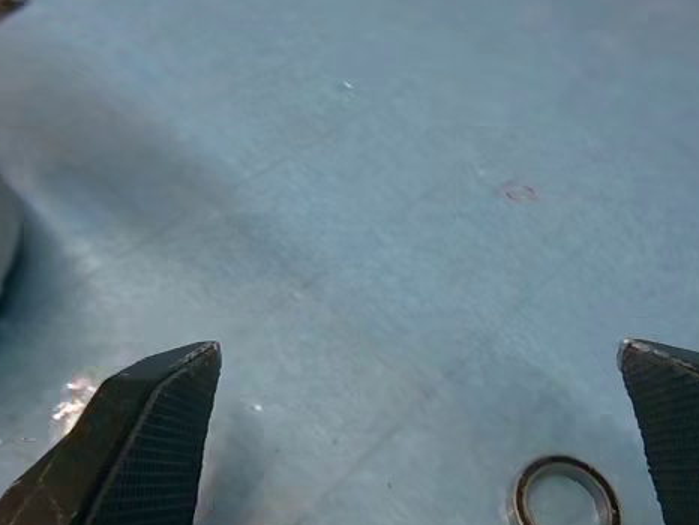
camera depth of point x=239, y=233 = 15.7 cm
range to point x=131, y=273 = 14.4 cm
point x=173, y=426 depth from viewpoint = 8.2 cm
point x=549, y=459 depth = 12.0 cm
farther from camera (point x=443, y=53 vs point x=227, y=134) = point x=443, y=53
